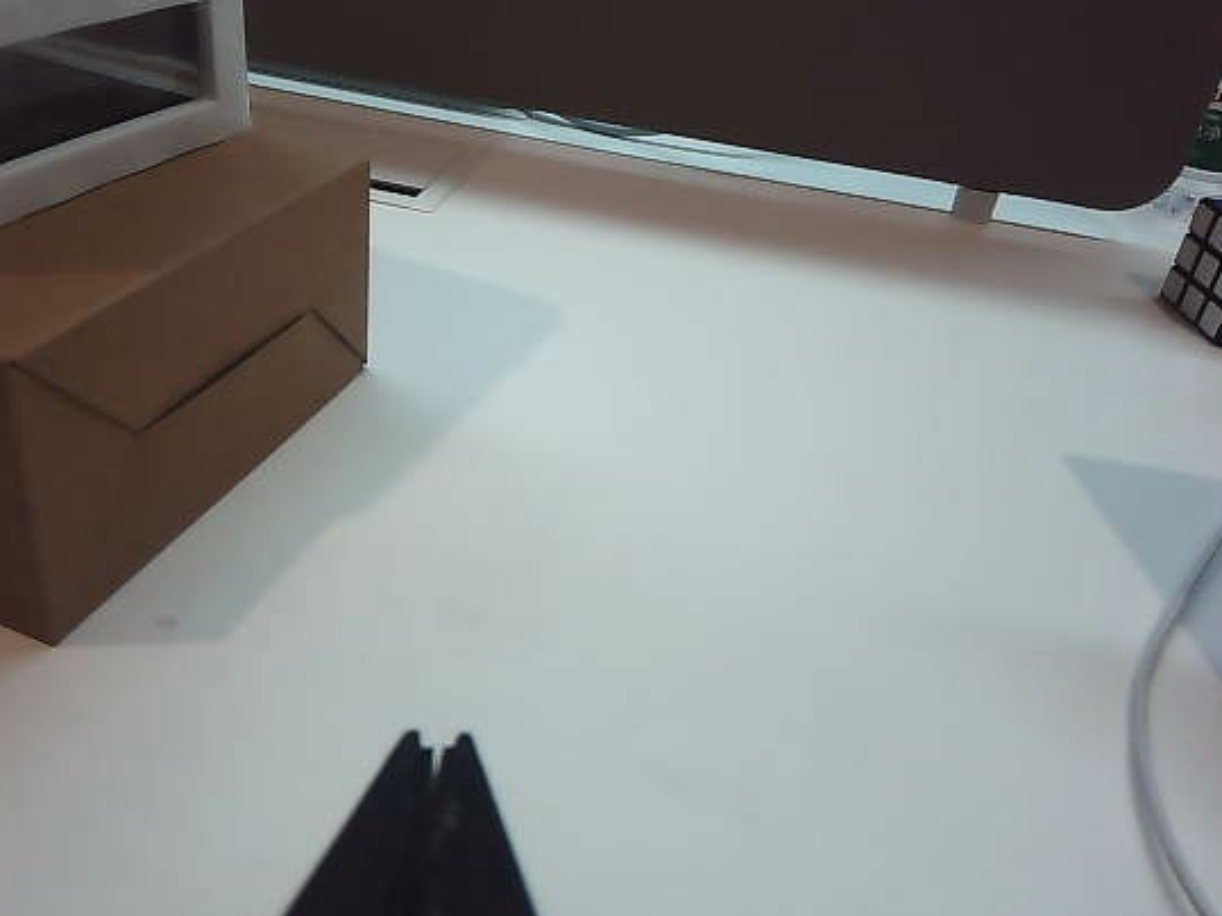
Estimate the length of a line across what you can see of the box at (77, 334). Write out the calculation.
True size ≈ 10.6 cm
Edges: (38, 214), (150, 559)
Size in the image = √((150 - 38)² + (559 - 214)²) = 363 px
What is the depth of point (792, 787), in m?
0.267
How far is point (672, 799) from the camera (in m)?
0.261
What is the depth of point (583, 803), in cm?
25.7
